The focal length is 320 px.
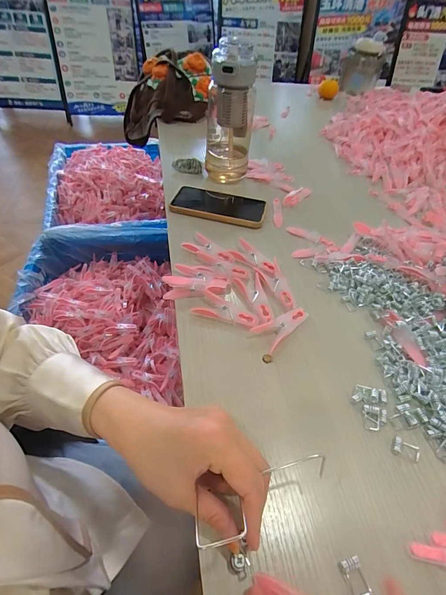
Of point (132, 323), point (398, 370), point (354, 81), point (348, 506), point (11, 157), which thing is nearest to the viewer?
point (348, 506)

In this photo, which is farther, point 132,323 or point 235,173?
point 132,323

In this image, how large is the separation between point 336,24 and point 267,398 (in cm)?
249.4

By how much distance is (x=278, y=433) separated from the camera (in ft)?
0.984

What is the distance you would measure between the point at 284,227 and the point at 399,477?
36.0 cm

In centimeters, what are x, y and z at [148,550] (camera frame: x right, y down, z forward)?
(-9.1, 31.1, 39.1)

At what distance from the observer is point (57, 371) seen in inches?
11.87

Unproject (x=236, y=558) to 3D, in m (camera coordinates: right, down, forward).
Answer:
(0.010, 0.184, 0.225)

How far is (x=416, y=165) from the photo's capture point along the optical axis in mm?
656

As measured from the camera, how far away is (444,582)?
23.3 centimetres

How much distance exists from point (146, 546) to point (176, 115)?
32.59 inches

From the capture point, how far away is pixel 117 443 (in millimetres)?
254

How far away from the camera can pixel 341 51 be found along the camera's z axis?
199.7cm

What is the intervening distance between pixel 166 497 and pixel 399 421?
23.0 centimetres

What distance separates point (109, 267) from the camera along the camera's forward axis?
0.988 m

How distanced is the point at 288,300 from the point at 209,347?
0.119 metres

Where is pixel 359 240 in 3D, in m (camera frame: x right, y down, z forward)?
(0.215, -0.090, 0.497)

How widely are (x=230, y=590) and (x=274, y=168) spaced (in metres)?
0.620

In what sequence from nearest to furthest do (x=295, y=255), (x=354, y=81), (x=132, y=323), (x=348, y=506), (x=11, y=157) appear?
(x=348, y=506)
(x=295, y=255)
(x=132, y=323)
(x=354, y=81)
(x=11, y=157)

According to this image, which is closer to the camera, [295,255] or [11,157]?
[295,255]

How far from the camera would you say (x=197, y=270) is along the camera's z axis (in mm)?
416

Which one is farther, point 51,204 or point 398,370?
point 51,204

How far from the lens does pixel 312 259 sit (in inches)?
17.93
